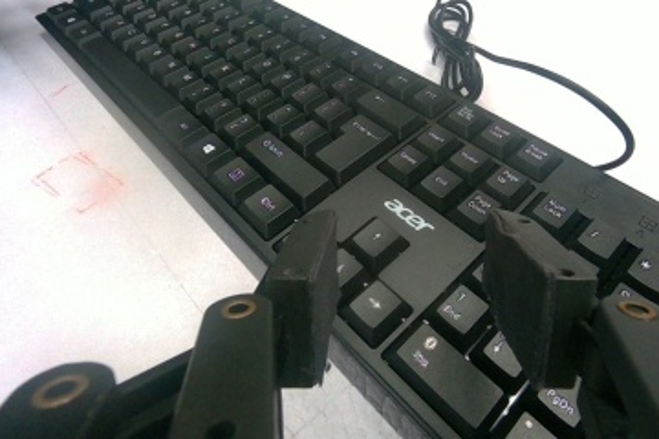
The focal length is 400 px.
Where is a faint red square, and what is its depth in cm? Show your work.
Pixel: (75, 182)
Edges: (64, 200), (92, 162)
Span in pixels = √((92 - 64)² + (200 - 162)²) = 47 px
Real span ≈ 2.5 cm
Depth = focal length · real span / span in pixels = 400 · 2.5 / 47 = 21.3 cm
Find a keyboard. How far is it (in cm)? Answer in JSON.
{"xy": [301, 128], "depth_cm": 18.7}
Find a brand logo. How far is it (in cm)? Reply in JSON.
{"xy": [405, 214], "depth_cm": 16.0}
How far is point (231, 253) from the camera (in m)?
0.171
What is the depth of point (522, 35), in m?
0.280
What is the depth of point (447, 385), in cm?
11.7
